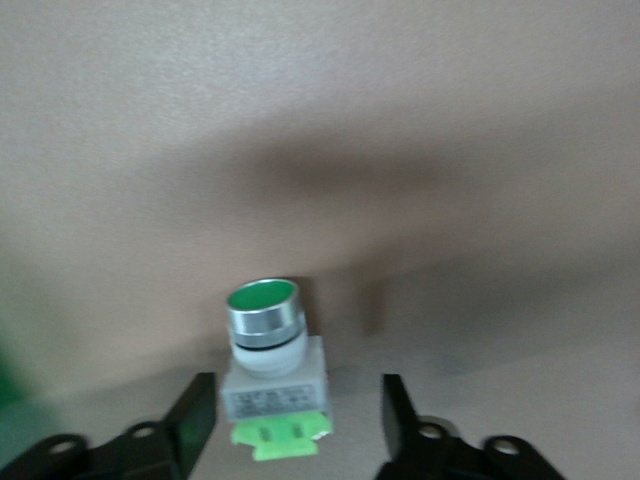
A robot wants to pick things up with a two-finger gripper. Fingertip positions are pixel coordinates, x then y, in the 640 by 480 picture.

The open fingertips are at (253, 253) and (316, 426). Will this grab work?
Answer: Yes

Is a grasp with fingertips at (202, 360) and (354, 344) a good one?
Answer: Yes

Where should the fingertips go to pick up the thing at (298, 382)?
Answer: [[205, 360], [350, 341]]

